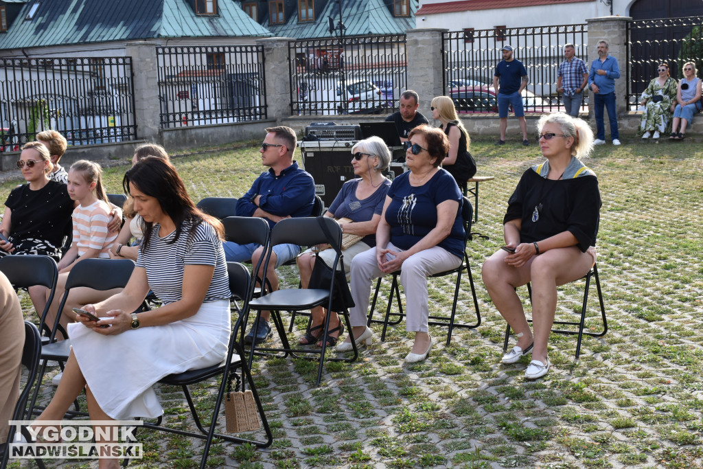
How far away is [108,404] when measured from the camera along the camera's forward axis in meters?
4.04

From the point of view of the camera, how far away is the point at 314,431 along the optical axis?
15.6 ft

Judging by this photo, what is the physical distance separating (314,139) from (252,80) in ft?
39.8

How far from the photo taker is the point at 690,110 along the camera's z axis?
1670cm

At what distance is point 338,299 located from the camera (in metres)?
5.86

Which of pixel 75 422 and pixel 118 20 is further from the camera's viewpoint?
pixel 118 20

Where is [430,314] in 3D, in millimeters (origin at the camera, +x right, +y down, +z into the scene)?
(651, 660, 6926)

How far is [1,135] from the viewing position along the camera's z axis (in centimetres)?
1677

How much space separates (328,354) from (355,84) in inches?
644

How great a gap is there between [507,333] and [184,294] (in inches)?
103

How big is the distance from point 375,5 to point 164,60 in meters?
29.8

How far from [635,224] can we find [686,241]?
1.05m

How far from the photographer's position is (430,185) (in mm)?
6234

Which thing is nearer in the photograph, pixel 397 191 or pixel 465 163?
pixel 397 191

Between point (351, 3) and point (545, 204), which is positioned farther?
point (351, 3)

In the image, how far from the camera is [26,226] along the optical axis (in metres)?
6.77

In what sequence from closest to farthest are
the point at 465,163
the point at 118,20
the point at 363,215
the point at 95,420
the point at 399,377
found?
the point at 95,420
the point at 399,377
the point at 363,215
the point at 465,163
the point at 118,20

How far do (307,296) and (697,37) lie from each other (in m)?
16.4

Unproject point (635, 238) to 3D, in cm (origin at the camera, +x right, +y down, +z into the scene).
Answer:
(312, 5, 920)

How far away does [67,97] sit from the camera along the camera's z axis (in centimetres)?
1834

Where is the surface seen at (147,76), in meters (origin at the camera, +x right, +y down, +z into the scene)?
(-4.76, -3.68, 19.48)

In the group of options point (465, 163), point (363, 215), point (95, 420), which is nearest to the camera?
point (95, 420)

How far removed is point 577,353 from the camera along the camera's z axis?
5.70 meters
